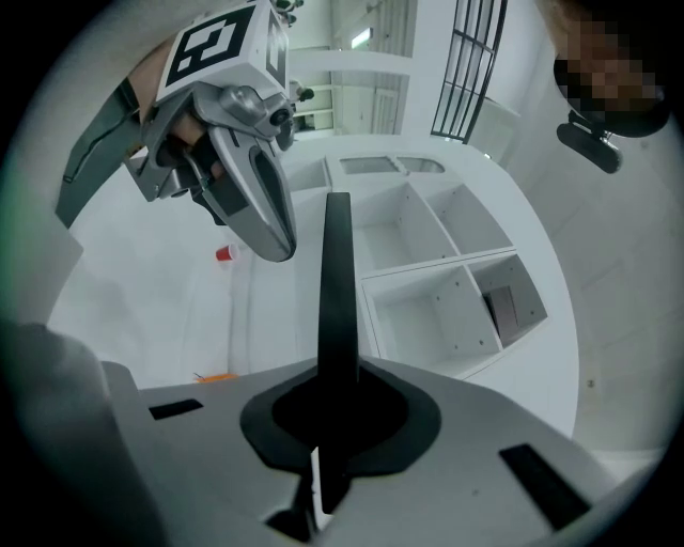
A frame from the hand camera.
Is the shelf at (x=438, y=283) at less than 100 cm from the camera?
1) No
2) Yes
2) Yes
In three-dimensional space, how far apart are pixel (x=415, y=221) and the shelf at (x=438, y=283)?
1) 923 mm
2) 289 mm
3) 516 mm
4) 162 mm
2) 289 mm
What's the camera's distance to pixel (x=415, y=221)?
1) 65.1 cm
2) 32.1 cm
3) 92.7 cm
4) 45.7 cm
1) 65.1 cm
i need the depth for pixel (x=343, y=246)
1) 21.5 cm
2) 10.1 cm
2) 10.1 cm
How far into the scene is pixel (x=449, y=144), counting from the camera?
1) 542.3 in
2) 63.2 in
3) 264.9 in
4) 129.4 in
2) 63.2 in
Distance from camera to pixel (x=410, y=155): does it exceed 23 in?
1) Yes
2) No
1) Yes
